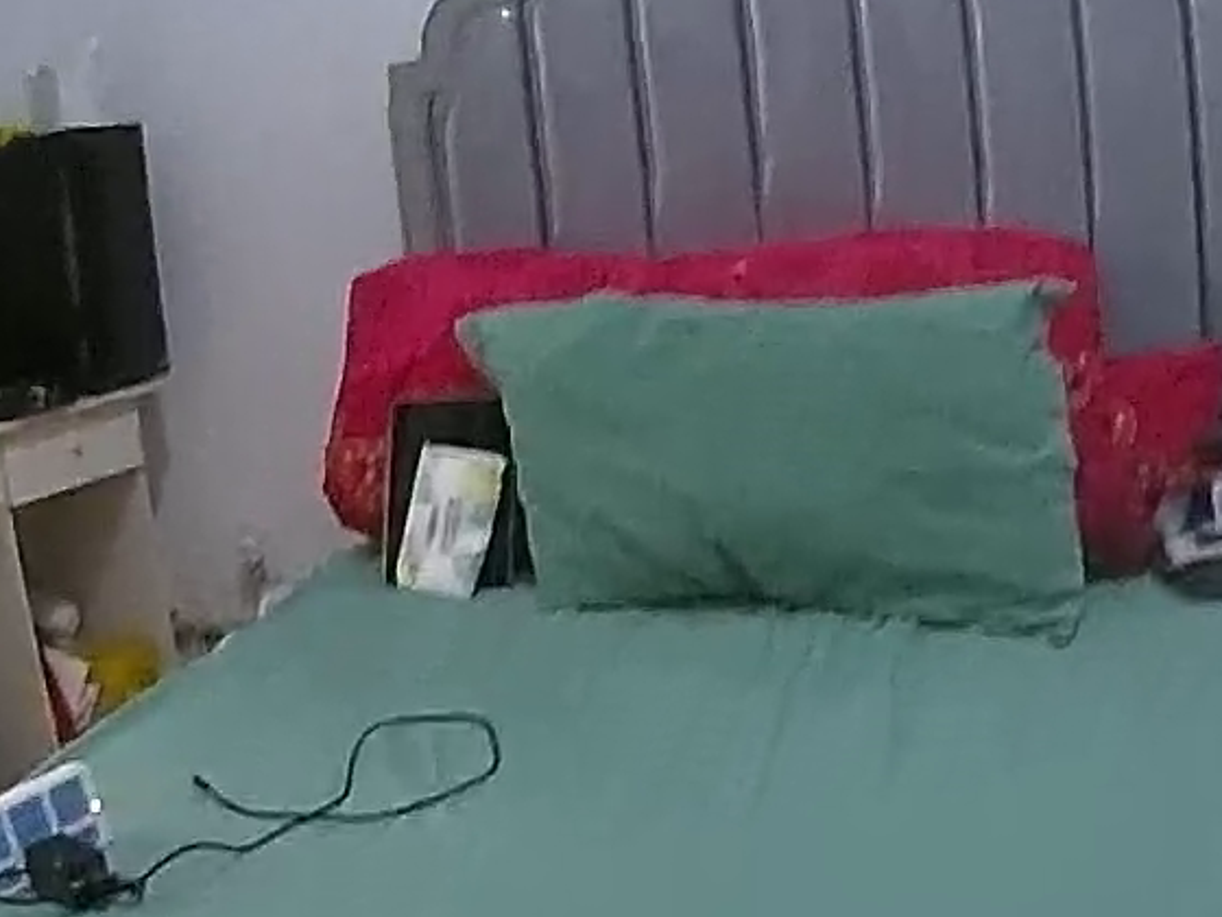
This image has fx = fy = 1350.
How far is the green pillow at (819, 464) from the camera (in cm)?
144.5
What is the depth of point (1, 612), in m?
1.875
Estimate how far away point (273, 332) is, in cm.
211.7
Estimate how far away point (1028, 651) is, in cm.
120.2
